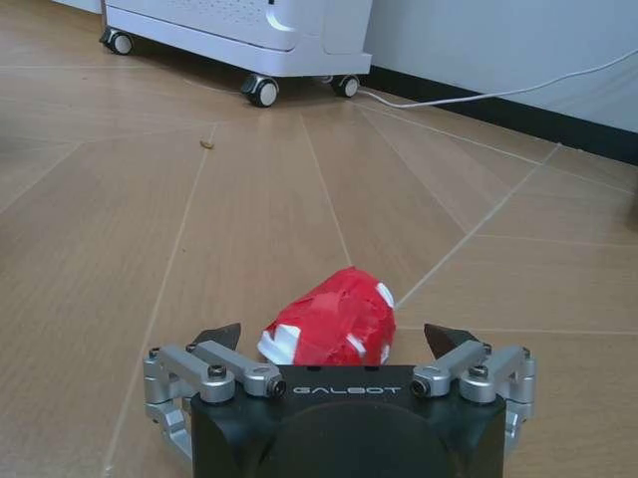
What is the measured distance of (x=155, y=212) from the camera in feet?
1.127

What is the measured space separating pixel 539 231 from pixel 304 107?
503 millimetres

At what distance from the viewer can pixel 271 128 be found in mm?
619

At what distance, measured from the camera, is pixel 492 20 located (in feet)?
2.850

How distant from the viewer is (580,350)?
27.6 centimetres

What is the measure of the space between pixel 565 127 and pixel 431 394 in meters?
0.934

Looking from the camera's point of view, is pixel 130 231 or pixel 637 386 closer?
pixel 637 386

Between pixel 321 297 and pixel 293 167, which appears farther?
pixel 293 167

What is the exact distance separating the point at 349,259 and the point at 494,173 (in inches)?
15.36

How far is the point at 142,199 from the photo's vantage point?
0.359 metres

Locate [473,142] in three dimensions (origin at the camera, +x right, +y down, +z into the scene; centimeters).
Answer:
(30.8, -19.2, 75.0)

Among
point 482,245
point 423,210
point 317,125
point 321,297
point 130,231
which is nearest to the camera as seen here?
point 321,297

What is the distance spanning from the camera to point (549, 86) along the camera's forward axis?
845mm

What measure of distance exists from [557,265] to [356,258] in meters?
0.208

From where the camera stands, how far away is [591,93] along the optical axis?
80.4 centimetres

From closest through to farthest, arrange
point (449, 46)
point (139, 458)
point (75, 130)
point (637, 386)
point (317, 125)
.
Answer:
point (139, 458) < point (637, 386) < point (75, 130) < point (317, 125) < point (449, 46)

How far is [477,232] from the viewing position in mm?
415

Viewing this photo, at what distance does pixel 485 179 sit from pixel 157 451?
546 millimetres

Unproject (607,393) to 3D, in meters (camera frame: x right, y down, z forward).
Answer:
(0.185, 0.096, 0.243)

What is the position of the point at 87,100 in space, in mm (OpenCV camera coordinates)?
(-347, -218, 594)

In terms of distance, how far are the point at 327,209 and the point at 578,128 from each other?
734mm

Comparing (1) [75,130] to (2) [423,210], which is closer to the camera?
(2) [423,210]

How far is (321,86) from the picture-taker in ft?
3.291
